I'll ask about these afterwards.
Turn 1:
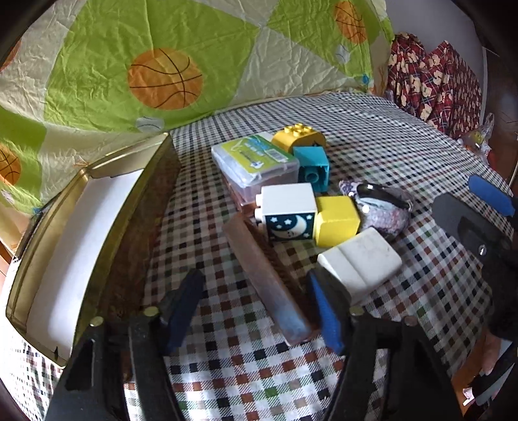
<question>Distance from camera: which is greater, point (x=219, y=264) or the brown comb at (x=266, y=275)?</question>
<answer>point (x=219, y=264)</answer>
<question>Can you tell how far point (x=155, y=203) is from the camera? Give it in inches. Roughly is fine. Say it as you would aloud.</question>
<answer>seven inches</answer>
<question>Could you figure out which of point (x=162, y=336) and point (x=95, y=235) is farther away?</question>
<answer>point (x=95, y=235)</answer>
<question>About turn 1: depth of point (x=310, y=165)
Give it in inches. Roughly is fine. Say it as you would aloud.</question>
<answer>six inches</answer>
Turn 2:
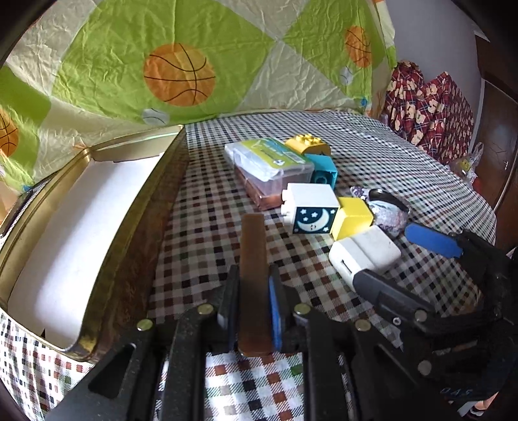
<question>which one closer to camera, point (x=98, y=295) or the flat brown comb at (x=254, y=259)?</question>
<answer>point (x=98, y=295)</answer>
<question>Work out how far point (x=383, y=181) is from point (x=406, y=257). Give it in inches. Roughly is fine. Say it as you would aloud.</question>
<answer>five inches</answer>
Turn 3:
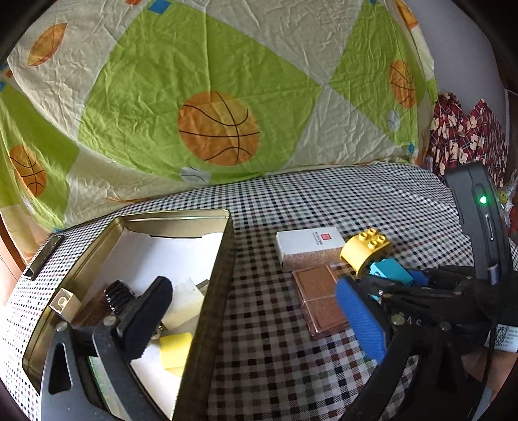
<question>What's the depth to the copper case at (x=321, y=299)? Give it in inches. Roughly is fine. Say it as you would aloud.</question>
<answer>six inches</answer>
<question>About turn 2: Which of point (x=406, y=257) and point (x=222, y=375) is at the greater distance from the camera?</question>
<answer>point (x=406, y=257)</answer>
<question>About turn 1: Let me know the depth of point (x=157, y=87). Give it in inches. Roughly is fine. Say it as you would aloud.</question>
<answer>twelve inches</answer>
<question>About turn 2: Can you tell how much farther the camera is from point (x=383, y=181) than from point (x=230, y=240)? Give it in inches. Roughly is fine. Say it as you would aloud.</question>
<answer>three inches</answer>
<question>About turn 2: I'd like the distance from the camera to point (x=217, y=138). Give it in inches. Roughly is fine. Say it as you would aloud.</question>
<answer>thirteen inches</answer>
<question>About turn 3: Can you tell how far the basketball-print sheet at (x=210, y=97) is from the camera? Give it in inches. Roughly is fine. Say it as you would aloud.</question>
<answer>twelve inches</answer>
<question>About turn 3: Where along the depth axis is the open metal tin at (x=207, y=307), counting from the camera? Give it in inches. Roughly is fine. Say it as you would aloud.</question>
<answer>five inches</answer>
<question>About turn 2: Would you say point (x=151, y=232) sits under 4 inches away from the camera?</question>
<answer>no</answer>
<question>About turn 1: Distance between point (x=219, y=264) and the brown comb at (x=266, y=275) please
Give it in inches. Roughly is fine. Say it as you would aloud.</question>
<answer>two inches</answer>
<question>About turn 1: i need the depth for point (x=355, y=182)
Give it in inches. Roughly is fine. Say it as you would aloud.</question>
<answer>five inches</answer>
